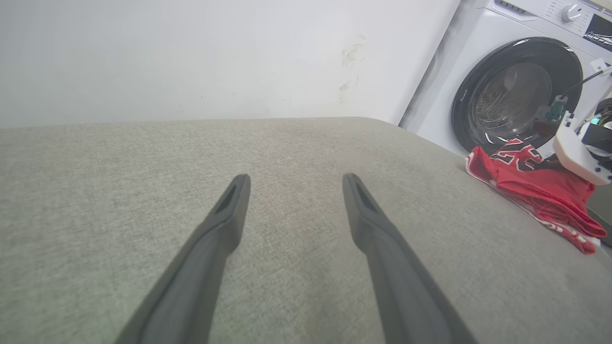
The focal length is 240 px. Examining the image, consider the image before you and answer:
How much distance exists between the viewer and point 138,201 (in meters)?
0.155

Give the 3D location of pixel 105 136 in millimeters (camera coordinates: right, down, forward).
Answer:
(-190, -25, 218)

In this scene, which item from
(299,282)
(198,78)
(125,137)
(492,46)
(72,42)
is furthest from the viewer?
(492,46)

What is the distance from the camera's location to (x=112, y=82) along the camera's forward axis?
36.9cm

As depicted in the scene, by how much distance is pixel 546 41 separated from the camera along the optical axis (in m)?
0.631

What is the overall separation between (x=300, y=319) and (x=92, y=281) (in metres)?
0.102

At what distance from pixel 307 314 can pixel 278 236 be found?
0.176 ft

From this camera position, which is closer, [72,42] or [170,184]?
[170,184]

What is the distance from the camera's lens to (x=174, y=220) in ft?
0.488

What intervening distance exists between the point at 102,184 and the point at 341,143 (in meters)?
0.277

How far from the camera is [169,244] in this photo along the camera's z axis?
134mm

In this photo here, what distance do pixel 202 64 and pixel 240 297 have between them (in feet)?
1.463

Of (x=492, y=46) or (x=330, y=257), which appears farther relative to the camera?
(x=492, y=46)

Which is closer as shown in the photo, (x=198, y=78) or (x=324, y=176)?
(x=324, y=176)

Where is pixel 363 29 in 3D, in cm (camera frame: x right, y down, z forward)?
(16.1, -37.6, 65.8)

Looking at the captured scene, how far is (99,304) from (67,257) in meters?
0.034

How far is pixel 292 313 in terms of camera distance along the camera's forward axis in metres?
0.121

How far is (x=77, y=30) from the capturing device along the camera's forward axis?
1.024ft

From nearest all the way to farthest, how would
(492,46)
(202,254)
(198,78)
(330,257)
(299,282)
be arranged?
(202,254) → (299,282) → (330,257) → (198,78) → (492,46)

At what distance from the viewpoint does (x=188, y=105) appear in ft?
1.526

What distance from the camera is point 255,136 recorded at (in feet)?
0.998

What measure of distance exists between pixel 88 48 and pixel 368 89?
71.5 cm

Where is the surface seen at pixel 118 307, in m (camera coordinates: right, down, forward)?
(-0.083, 0.065, 0.100)
